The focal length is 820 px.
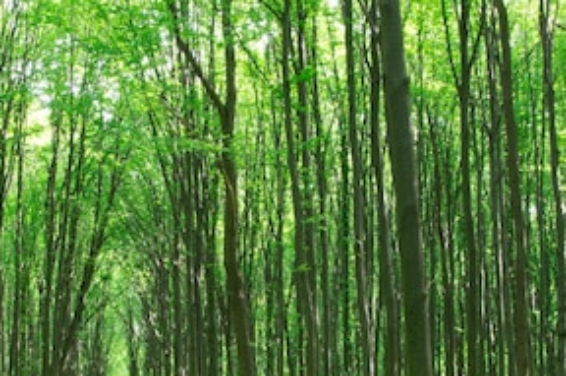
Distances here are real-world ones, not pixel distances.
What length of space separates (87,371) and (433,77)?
39.8m

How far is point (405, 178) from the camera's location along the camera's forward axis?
10.6 m

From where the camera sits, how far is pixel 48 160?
29.1 metres

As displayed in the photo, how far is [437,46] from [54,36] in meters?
10.8

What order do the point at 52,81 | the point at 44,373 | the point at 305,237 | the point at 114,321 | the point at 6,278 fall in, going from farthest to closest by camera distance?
the point at 114,321, the point at 6,278, the point at 44,373, the point at 52,81, the point at 305,237

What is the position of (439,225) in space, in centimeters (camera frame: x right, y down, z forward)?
(392, 97, 2120)

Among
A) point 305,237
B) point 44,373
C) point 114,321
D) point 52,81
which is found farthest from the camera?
point 114,321

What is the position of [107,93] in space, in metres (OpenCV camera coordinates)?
(-5.43, -2.90, 24.97)

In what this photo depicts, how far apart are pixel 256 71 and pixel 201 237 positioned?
5391 mm

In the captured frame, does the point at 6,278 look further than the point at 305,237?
Yes

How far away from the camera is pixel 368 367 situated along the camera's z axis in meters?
16.5

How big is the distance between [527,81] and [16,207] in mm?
16410

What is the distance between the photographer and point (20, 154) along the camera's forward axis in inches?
994

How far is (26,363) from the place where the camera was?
42.6 m

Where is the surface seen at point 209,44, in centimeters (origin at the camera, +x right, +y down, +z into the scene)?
(-197, -377, 2176)

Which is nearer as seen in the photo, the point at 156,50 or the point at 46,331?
the point at 156,50

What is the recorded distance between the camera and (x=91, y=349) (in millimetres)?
54823

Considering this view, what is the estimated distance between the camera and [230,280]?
1898 centimetres

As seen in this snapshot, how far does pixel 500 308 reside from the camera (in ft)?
72.2

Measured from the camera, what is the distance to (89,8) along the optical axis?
20.6m

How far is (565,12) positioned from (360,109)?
587 centimetres

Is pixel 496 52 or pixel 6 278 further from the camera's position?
pixel 6 278

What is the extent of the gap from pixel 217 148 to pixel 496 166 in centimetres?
597
